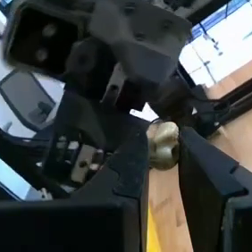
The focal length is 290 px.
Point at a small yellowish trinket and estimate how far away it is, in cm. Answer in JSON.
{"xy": [163, 139], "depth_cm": 10.2}
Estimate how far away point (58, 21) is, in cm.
19.8
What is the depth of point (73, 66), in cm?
20.1
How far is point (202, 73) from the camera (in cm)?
286.2
